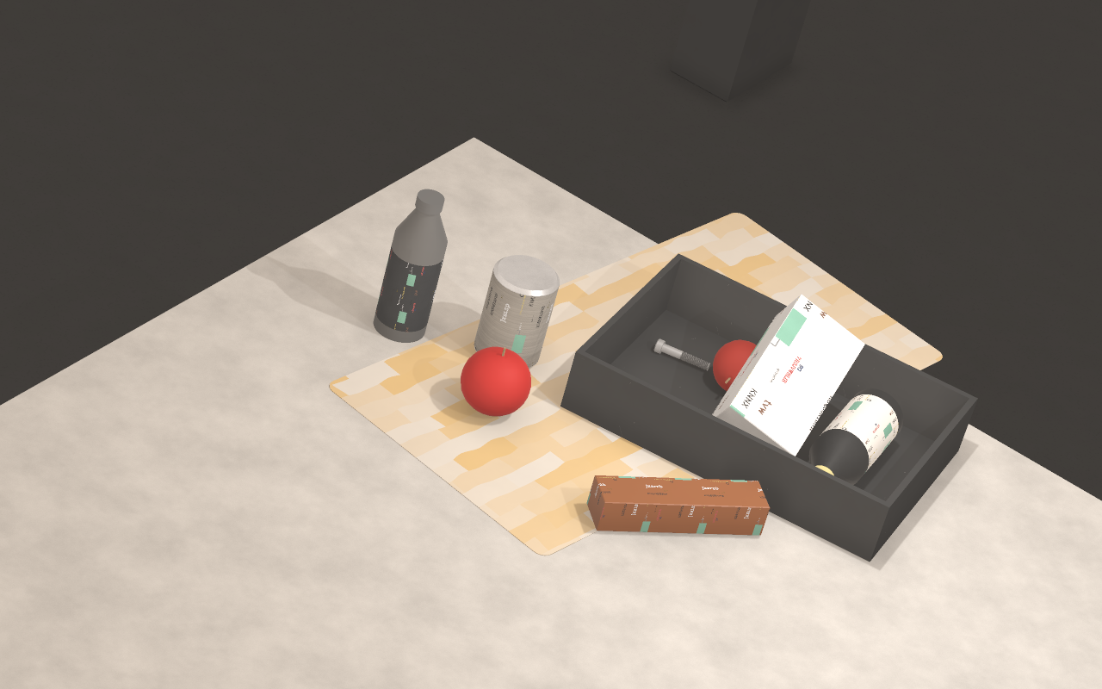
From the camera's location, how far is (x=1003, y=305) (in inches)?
215.73

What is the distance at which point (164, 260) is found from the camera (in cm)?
505.8

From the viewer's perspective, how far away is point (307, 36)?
18.597 feet

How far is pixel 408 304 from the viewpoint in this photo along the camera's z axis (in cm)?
372.1

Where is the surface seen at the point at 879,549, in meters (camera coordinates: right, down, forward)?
(0.350, 0.218, 3.636)

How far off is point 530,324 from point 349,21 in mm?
2116

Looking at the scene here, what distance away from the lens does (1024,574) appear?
12.021ft

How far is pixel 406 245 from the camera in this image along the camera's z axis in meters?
3.683

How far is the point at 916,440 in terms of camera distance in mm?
3814

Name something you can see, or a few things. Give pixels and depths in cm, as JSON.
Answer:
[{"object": "bolt", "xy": [680, 355], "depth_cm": 382.7}]

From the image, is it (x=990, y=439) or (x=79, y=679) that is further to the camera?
(x=990, y=439)

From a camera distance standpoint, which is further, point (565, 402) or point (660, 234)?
point (660, 234)

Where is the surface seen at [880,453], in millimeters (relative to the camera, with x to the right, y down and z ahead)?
(359, 119, 3724)

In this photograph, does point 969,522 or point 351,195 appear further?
point 351,195

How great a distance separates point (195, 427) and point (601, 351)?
1.554ft

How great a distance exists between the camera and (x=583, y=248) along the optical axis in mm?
3984

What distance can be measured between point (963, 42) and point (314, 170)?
1.411 m

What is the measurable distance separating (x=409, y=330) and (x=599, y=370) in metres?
0.223
